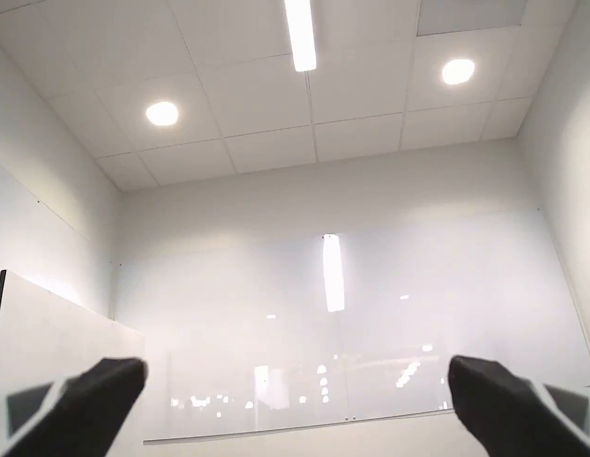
depth from camera for the spot at pixel (206, 386)
A rough figure will do. Tell me briefly.
Answer:
Measured from the camera, the spot at pixel (206, 386) is 2.8m away.
depth from camera for the spot at pixel (353, 423)
A rough figure will do. Tell me briefly.
Answer:
Measured from the camera, the spot at pixel (353, 423) is 2.6m away.
depth from camera for the spot at pixel (340, 373)
A rough figure will do. Tell me briefly.
Answer:
Measured from the camera, the spot at pixel (340, 373) is 2.7m away.
depth from camera for the spot at pixel (351, 347)
A rough figure will do. Tell me briefly.
Answer:
Measured from the camera, the spot at pixel (351, 347) is 2.8m away.
